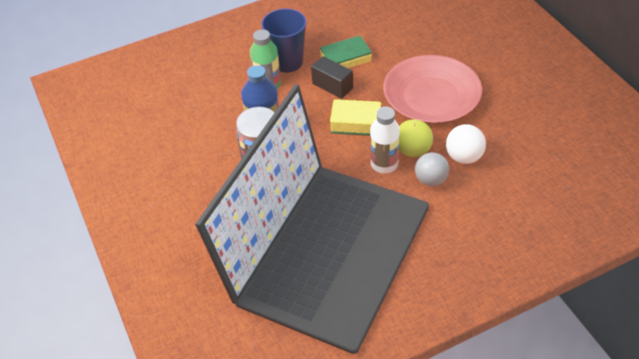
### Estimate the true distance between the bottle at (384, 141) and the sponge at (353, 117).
13 centimetres

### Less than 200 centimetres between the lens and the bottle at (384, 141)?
Yes

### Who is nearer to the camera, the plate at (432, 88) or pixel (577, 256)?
Pixel (577, 256)

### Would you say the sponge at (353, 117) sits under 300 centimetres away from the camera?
Yes

